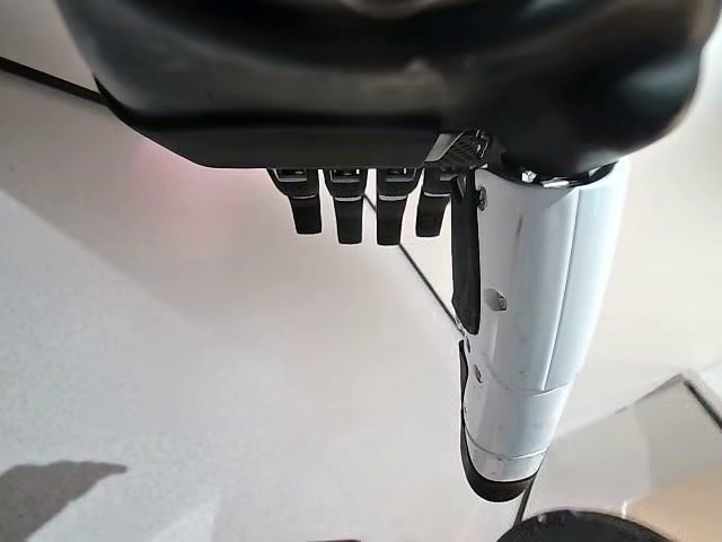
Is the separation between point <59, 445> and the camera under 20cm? No
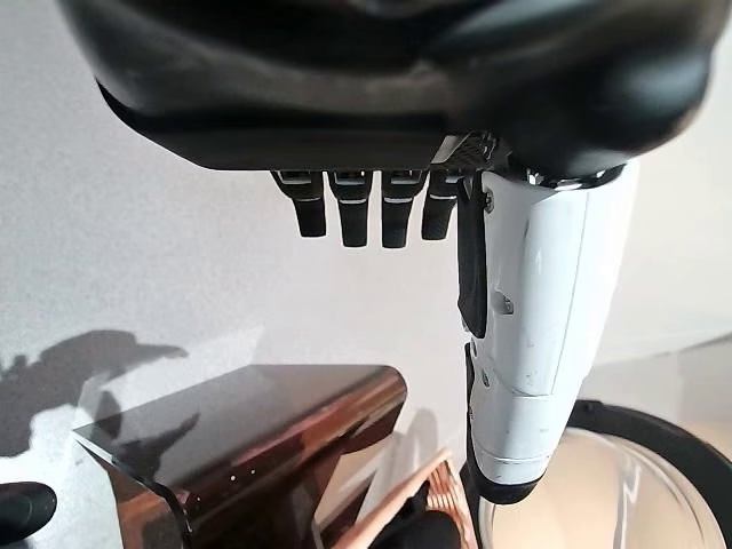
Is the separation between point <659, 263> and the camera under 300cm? Yes
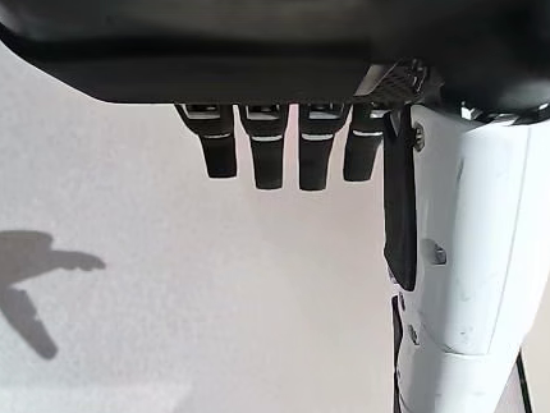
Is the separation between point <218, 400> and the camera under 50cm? No
